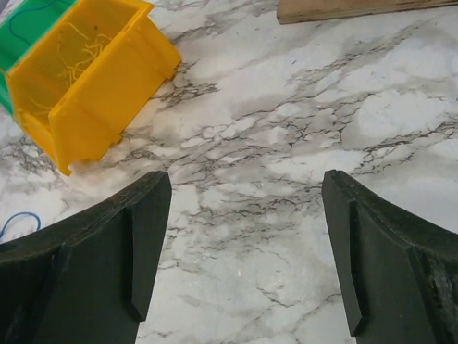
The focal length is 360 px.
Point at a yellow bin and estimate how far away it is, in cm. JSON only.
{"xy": [80, 84], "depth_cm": 33.2}
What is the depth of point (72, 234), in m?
0.084
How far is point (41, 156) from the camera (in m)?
0.425
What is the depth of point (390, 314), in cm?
7.7
